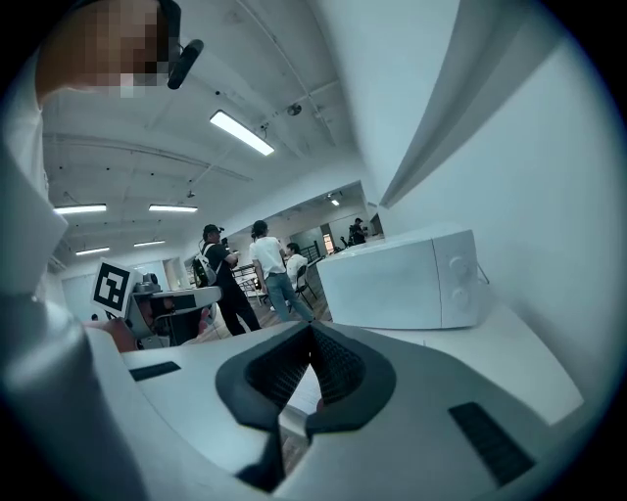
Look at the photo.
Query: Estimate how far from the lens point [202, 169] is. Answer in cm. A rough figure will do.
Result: about 233 cm
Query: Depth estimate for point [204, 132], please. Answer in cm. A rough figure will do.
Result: about 155 cm
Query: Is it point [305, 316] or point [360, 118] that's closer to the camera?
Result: point [360, 118]
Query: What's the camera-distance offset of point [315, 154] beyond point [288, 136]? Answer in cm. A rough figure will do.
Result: about 59 cm
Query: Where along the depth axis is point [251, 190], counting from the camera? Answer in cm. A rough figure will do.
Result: about 327 cm
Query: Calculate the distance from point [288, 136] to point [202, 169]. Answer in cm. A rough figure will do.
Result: about 181 cm
